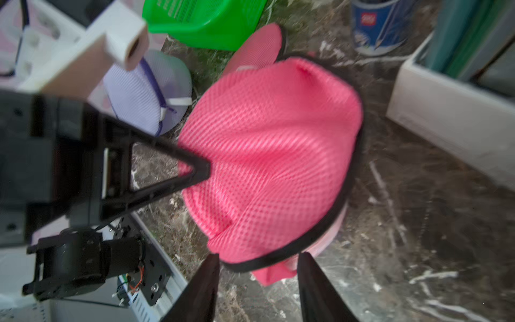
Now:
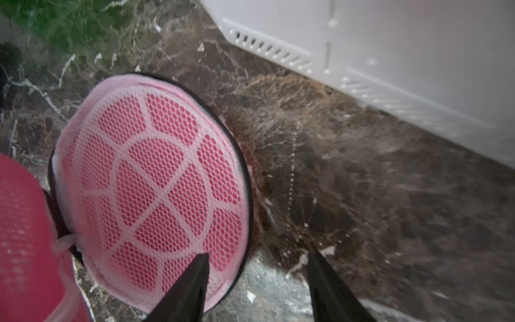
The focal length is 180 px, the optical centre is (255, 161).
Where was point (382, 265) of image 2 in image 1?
[499, 296]
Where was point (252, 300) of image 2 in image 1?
[377, 290]
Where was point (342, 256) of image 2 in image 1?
[463, 280]
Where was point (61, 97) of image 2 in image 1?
hidden
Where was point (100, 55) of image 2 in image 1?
hidden
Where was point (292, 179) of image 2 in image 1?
[426, 218]
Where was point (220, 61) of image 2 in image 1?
[377, 126]
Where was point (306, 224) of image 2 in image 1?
[433, 251]
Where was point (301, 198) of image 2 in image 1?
[432, 232]
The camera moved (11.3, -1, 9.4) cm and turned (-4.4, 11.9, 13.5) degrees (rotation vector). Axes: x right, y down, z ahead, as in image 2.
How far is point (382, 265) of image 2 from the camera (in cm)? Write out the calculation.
In image 1: (499, 296)
Lens distortion: small, but non-square pixels can throw off triangulation
Depth by eye: about 10.5 cm
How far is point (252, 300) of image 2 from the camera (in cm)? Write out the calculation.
In image 1: (377, 290)
Lens distortion: small, but non-square pixels can throw off triangulation
Depth by eye: about 12.9 cm
